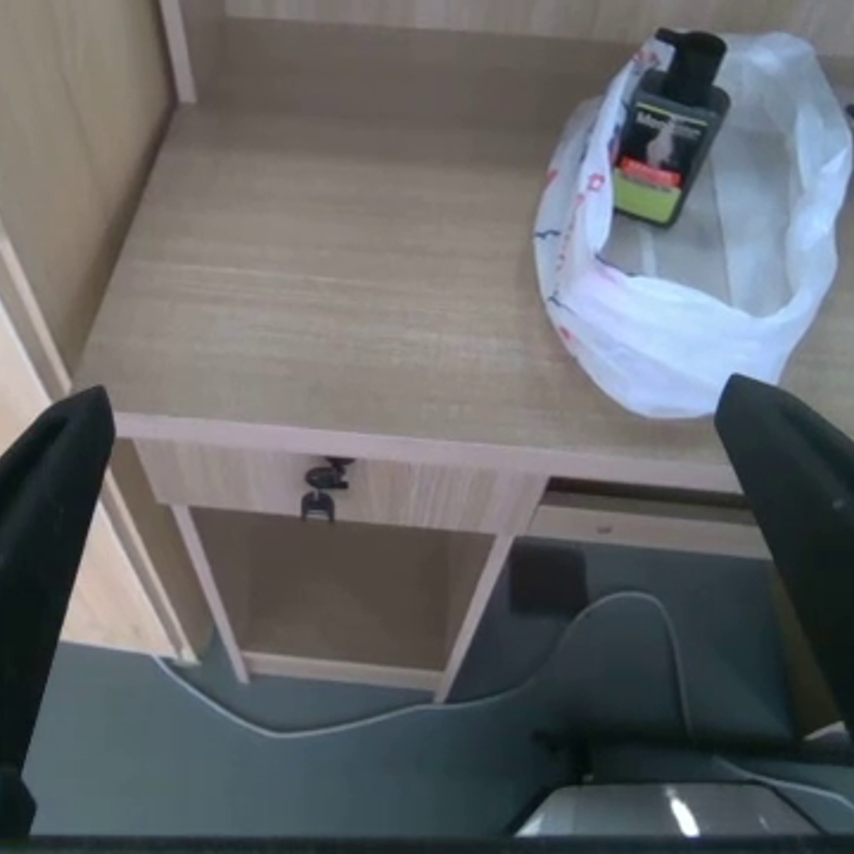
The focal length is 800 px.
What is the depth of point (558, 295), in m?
0.495
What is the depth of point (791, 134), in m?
0.598
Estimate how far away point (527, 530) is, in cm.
62.1
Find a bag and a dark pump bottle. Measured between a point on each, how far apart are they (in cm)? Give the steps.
Bag: pixel (679, 304), depth ≈ 43.6 cm
Dark pump bottle: pixel (679, 105), depth ≈ 53.0 cm
Difference in the image plane ≈ 15.7 cm
Depth difference = 53.0 − 43.6 = 9.4 cm
Straight-line distance = √(difference in the image plane² + depth difference²) = √(15.7² + 9.4²) = 18.3 cm
